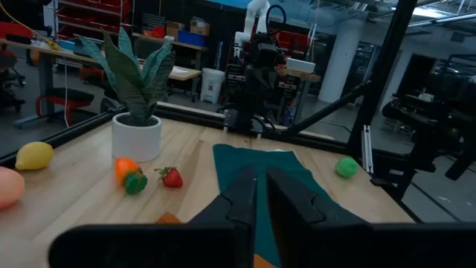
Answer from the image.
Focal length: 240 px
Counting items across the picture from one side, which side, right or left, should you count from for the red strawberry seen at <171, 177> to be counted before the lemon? right
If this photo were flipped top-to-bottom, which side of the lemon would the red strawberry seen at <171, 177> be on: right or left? right
